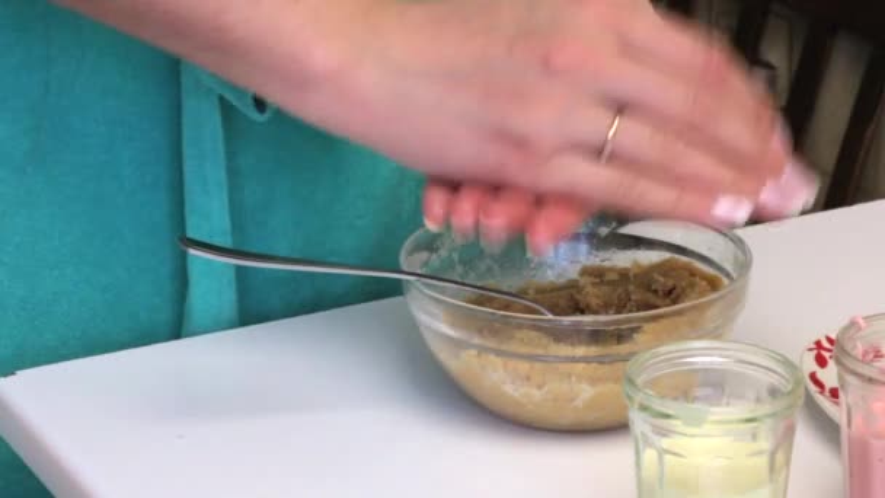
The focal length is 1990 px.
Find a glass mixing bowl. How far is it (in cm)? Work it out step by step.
Location: (572, 344)
Edges: (424, 338), (744, 294)
Size in the image = √((744 - 424)² + (338 - 294)²) = 323 px
True size ≈ 14.0 cm
Distance = focal length × true size / size in the image = 1990 × 14.0 / 323 = 86.3 cm
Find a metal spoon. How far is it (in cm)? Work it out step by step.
Location: (336, 270)
Edges: (182, 246), (552, 313)
Size in the image = √((552 - 182)² + (313 - 246)²) = 376 px
True size ≈ 16.8 cm
Distance = focal length × true size / size in the image = 1990 × 16.8 / 376 = 88.9 cm
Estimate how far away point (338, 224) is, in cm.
100.3
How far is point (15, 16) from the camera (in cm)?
91.5
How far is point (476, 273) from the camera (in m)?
0.971
